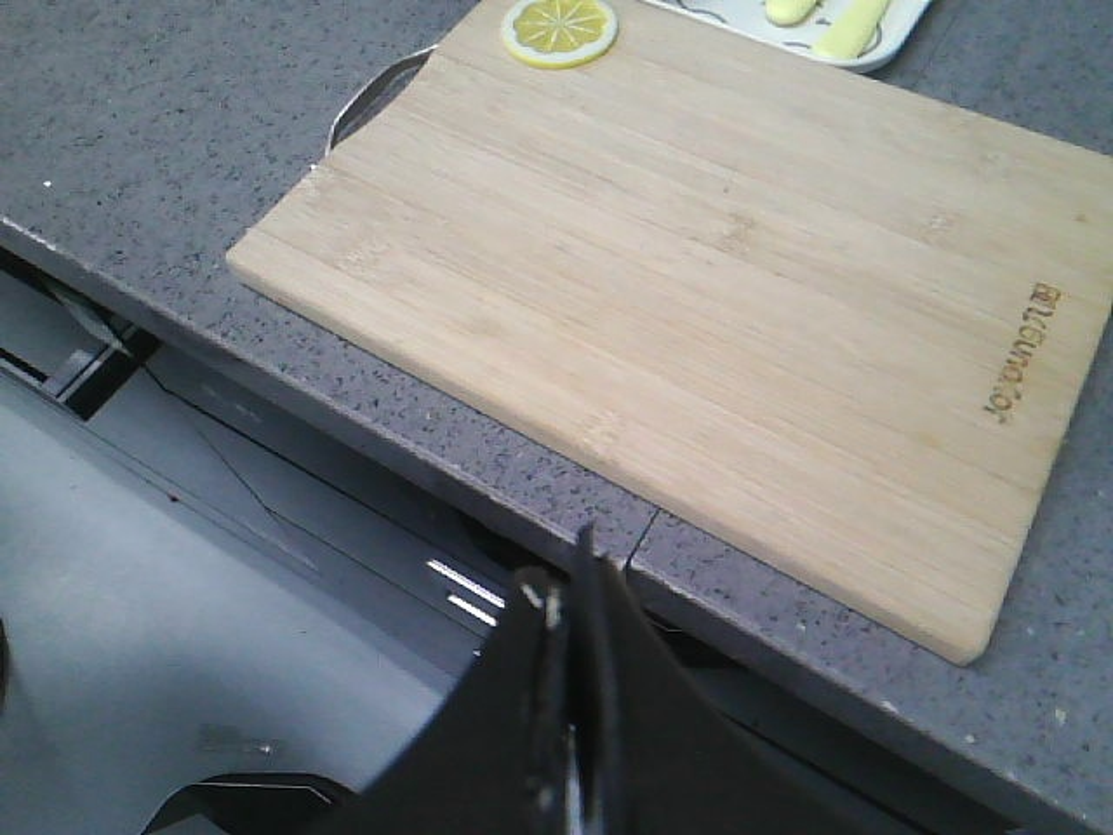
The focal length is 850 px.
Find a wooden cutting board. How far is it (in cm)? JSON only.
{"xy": [786, 291], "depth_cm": 34.8}
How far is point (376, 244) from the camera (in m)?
0.371
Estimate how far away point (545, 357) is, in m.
0.338
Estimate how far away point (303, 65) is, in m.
0.457
